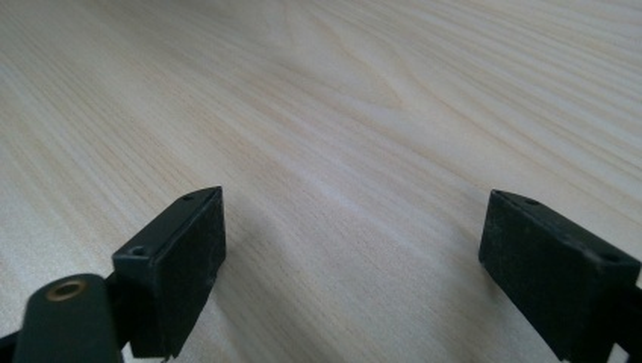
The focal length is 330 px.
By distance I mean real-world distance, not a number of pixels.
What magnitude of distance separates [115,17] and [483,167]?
18.1 cm

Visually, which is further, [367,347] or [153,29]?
[153,29]

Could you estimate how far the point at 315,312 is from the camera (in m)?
0.095

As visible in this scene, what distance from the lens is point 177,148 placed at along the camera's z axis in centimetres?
12.3

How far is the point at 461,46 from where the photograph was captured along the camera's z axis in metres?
0.148

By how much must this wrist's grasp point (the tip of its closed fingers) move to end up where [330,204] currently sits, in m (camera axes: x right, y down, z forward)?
(-0.005, -0.001, -0.001)

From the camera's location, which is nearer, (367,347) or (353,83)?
(367,347)

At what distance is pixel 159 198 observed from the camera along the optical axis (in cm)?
11.3

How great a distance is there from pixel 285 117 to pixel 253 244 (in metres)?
0.052

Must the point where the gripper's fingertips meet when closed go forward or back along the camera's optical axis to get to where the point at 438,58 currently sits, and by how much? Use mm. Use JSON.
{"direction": "forward", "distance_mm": 33}

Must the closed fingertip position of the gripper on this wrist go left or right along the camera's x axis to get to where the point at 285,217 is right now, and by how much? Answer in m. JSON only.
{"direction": "left", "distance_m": 0.020}

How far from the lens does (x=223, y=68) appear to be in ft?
0.466

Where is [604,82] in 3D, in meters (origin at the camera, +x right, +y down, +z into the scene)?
(0.121, -0.042, 0.138)

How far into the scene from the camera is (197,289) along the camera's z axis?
2.91 inches

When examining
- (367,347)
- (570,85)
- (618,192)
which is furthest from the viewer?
(570,85)

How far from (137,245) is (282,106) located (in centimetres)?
8.4

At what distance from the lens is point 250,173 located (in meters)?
0.117

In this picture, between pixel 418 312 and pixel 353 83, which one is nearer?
pixel 418 312

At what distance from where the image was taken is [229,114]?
0.130 metres

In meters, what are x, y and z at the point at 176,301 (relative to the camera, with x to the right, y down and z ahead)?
(-0.028, 0.024, 0.064)

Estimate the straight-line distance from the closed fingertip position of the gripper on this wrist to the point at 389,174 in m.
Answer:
0.020

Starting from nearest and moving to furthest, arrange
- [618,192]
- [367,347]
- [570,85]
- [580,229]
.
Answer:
1. [580,229]
2. [367,347]
3. [618,192]
4. [570,85]

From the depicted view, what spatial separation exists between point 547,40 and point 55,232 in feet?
0.700

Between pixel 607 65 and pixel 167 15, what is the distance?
203 mm

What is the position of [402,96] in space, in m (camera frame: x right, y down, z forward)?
(0.034, -0.035, 0.134)

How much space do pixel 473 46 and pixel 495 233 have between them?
0.102 m

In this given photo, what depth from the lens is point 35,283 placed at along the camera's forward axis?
100mm
